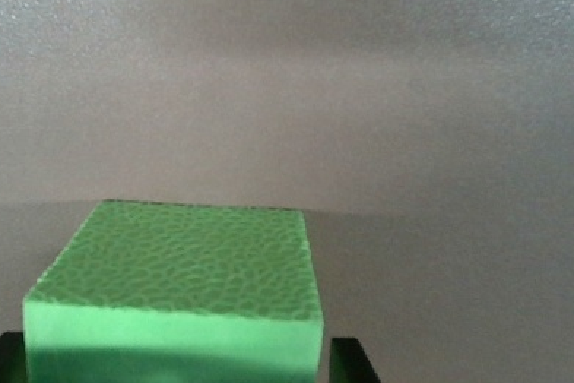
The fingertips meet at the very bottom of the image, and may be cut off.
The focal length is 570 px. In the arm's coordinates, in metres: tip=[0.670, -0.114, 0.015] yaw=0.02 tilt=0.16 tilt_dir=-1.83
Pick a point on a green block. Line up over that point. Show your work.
Green block: pixel (174, 319)
Spot straight below the gripper: (180, 371)
Gap right in the picture ≈ 0.005 m
Gap up in the picture ≈ 0.041 m
Picture right, in the arm's axes = (cos(yaw), sin(yaw)) = (cos(0.02), sin(0.02)) = (1.000, 0.020)
Picture up, in the arm's axes = (-sin(yaw), cos(yaw)) = (-0.020, 1.000)
Move = gap right × picture right + gap up × picture up = 0.005 × (1.000, 0.020) + 0.041 × (-0.020, 1.000) = (0.004, 0.041) m
Goal = tip + move = (0.670, -0.114) + (0.004, 0.041) = (0.674, -0.073) m
Distance to move = √(0.004² + 0.041²) = 0.041 m
Lined up to begin with (within 0.02 m)? 0.041 ≥ 0.02, so no
